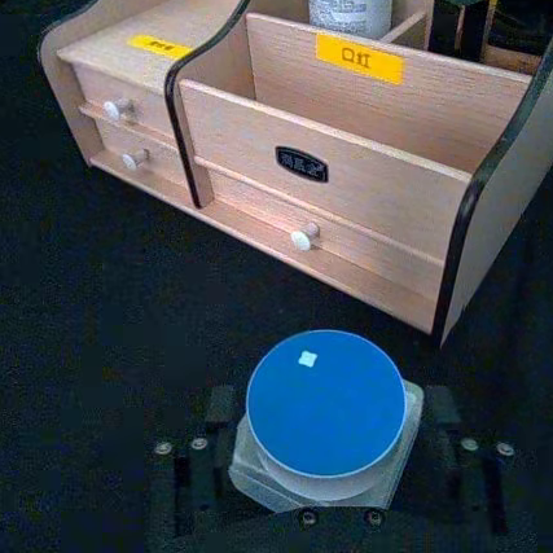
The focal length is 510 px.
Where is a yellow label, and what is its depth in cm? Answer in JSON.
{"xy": [349, 55], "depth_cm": 25.7}
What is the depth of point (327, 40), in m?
0.260
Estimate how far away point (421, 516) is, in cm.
19.7
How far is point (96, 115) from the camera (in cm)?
33.3
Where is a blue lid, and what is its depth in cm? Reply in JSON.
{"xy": [325, 396], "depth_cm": 15.1}
